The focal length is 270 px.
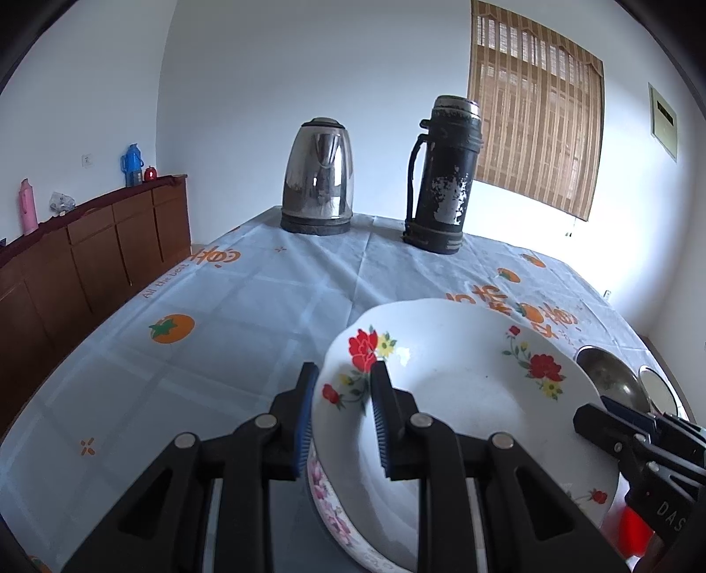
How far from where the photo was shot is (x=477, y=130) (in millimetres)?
406

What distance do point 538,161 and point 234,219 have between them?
2393 mm

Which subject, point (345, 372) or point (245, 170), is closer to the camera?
point (345, 372)

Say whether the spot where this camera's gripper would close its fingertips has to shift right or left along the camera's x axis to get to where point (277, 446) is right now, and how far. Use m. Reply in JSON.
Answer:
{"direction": "left", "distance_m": 0.020}

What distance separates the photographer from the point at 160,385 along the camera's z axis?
0.189 meters

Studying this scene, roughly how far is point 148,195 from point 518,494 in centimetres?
229.7

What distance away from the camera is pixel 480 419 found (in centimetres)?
13.5

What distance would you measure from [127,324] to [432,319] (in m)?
0.325

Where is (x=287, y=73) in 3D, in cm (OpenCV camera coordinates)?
(-40.3, -159.7, 135.2)

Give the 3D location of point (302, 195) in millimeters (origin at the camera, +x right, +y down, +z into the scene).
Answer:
(-87, -217, 519)

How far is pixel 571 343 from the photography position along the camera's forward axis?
0.300 metres

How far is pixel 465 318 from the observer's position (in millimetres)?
172

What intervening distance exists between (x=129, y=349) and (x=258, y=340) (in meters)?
0.147

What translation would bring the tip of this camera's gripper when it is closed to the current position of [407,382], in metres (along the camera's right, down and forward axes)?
(0.037, 0.012, 0.019)

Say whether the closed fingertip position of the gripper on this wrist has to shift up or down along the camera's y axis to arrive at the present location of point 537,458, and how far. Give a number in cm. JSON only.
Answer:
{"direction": "down", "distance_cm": 5.8}

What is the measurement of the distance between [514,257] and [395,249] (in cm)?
35.8

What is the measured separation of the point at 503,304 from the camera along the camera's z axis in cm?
37.2

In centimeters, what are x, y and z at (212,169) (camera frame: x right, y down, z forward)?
(-109.0, -108.1, 183.4)

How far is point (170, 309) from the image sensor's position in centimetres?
28.1

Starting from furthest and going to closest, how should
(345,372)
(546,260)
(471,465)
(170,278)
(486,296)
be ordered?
(546,260)
(486,296)
(170,278)
(345,372)
(471,465)

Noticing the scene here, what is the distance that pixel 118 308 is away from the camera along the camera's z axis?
56.88 inches

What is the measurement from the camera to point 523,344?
0.159 metres

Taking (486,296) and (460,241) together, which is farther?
(460,241)

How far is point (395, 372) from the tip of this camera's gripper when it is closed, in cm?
3.4

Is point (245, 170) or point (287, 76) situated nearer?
point (287, 76)

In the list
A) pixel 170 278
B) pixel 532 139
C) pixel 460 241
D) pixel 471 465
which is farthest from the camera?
pixel 532 139

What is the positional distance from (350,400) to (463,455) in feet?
0.189
